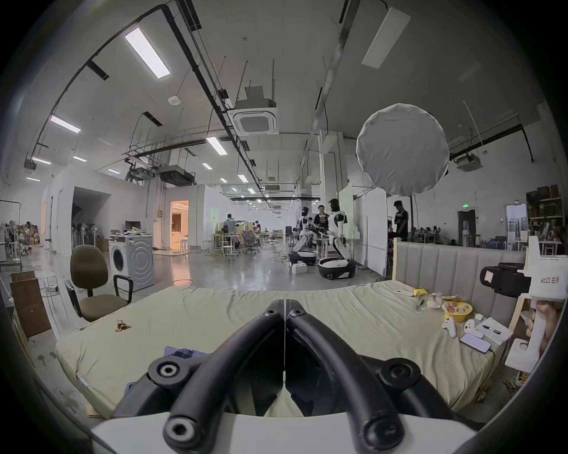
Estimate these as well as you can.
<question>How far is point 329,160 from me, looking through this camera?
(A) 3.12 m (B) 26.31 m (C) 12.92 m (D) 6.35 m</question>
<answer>D</answer>
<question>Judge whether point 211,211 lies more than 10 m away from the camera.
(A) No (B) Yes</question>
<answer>A</answer>
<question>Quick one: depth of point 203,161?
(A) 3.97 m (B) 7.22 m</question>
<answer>B</answer>
